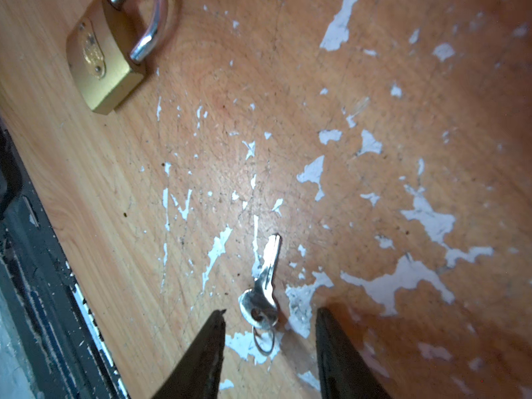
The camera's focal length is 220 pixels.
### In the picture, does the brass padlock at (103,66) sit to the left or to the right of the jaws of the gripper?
Left

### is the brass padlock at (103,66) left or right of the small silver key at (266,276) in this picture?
Left

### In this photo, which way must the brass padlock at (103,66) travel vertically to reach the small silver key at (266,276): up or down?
Down

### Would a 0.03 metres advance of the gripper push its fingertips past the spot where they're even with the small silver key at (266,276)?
Yes

